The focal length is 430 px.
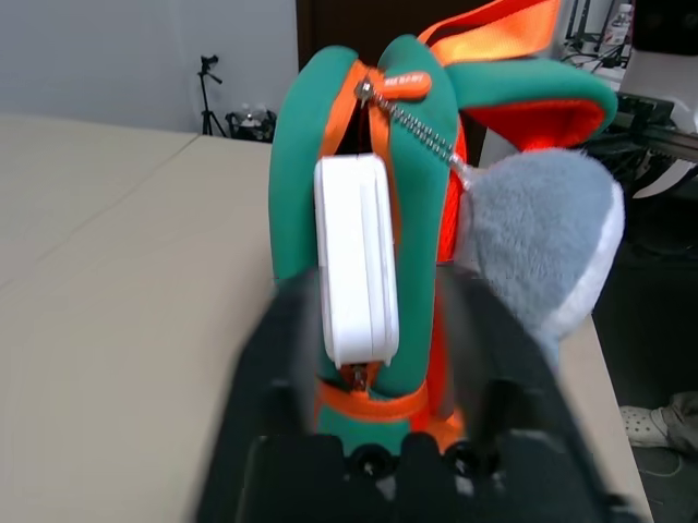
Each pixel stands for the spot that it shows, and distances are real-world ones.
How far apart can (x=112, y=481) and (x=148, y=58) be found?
6.675ft

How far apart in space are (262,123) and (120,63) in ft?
2.206

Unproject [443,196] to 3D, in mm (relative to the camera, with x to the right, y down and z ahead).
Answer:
(40, -29, 184)

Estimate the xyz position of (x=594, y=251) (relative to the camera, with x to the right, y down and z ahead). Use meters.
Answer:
(0.086, -0.005, 0.150)

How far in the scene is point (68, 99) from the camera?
4.811 feet

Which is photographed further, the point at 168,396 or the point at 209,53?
the point at 209,53

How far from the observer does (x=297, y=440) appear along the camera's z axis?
0.065 meters

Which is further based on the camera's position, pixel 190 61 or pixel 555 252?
pixel 190 61

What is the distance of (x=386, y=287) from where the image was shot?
0.131m

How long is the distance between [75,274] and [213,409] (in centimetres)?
22.0

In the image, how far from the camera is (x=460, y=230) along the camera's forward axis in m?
0.186

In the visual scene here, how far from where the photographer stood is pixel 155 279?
426mm

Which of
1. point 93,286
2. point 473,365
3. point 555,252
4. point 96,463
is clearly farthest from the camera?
point 93,286

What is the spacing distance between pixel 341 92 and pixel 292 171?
0.043 meters

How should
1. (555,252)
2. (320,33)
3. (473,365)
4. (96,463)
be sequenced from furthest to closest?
1. (320,33)
2. (96,463)
3. (555,252)
4. (473,365)

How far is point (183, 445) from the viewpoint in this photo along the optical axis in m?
0.293

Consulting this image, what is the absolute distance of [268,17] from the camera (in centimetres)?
209.2

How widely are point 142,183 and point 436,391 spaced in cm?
51.5

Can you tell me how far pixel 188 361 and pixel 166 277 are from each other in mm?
116

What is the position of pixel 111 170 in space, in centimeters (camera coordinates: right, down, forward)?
(-33.5, -13.3, 60.0)

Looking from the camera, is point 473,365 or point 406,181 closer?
point 473,365

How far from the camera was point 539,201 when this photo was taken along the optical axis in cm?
16.2

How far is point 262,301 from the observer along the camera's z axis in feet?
1.363
